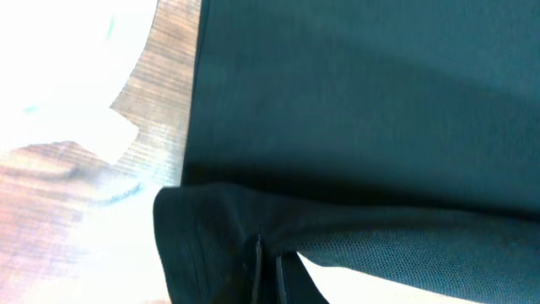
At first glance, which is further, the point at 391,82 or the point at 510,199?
the point at 510,199

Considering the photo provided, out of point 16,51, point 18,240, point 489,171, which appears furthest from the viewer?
point 489,171

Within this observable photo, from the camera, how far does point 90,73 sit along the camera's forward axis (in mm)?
157

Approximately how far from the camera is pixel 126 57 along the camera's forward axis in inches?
6.22

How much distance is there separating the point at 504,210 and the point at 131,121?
0.945 ft

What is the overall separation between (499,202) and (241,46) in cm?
23.0

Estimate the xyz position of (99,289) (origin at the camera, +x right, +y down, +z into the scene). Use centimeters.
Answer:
(-12.7, 10.1, 20.0)

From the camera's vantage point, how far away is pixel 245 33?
165 mm

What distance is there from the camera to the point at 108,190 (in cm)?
18.1

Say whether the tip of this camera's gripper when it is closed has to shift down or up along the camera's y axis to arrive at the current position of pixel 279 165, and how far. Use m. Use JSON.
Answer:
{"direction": "up", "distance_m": 0.025}

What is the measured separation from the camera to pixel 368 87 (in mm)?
182

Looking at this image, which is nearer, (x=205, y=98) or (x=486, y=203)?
(x=205, y=98)

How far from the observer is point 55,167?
0.171m

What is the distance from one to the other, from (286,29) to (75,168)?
0.159 m

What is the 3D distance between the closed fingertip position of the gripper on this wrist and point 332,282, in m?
0.164

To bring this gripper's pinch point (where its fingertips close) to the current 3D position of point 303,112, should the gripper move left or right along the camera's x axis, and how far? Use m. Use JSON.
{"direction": "right", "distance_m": 0.022}

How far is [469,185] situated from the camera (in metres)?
0.208

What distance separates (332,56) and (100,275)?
0.223 m

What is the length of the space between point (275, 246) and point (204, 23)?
0.444ft

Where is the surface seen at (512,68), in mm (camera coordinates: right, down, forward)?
(171, -59, 192)

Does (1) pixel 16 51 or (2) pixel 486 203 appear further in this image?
(2) pixel 486 203

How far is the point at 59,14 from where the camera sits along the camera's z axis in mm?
146

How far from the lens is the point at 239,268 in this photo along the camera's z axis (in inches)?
2.72

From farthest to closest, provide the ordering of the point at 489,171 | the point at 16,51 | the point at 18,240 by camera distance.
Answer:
the point at 489,171 > the point at 18,240 > the point at 16,51

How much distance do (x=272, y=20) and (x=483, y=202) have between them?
21.0cm

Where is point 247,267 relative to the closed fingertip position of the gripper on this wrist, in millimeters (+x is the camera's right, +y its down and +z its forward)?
(-5, -5, -26)

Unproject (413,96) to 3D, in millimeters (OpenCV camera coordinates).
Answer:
(99, -39, 188)
